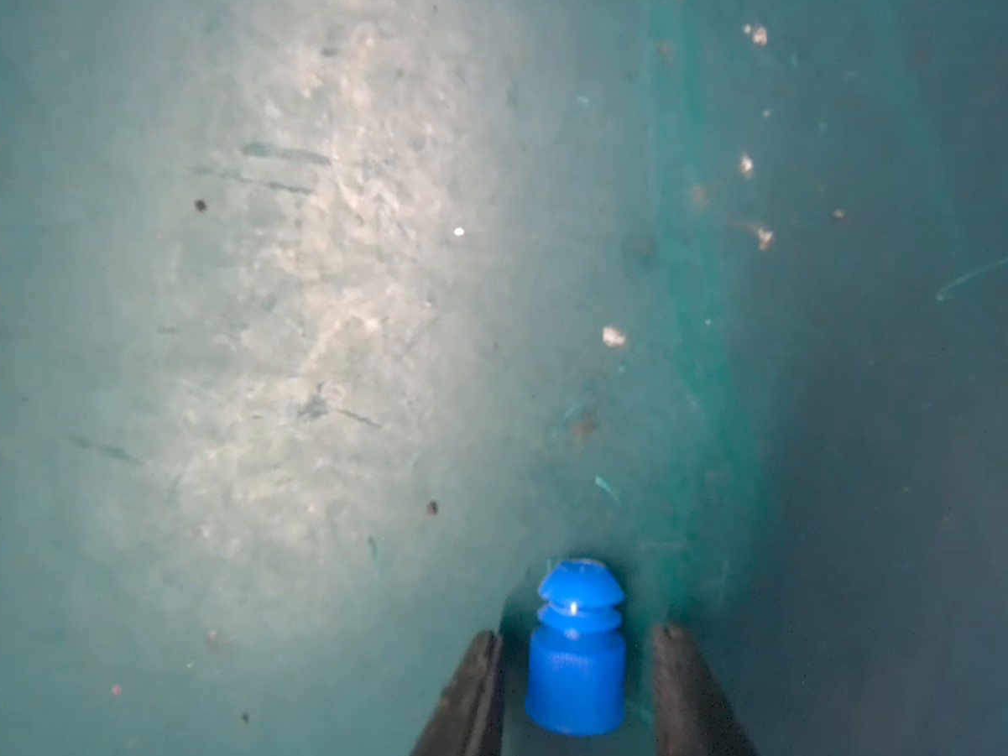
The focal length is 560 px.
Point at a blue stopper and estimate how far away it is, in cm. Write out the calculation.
Position in the image: (579, 649)
Edge pixels: (530, 645), (626, 649)
Span in the image = √((626 − 530)² + (649 − 645)²) = 96 px
Physical span ≈ 1.5 cm
Depth = focal length × physical span ÷ span in the image = 560 × 1.5 ÷ 96 = 8.8 cm
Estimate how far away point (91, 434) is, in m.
0.099
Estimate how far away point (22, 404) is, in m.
0.098
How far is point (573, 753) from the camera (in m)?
0.101
